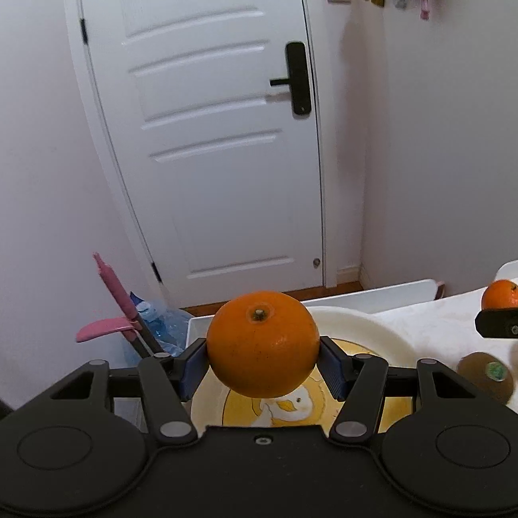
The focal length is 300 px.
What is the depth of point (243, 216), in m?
1.192
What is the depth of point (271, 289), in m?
1.454
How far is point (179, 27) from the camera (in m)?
0.709
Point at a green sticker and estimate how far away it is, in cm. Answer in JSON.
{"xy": [497, 371], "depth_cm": 19.0}
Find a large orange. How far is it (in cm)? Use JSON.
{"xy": [262, 338], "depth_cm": 12.4}
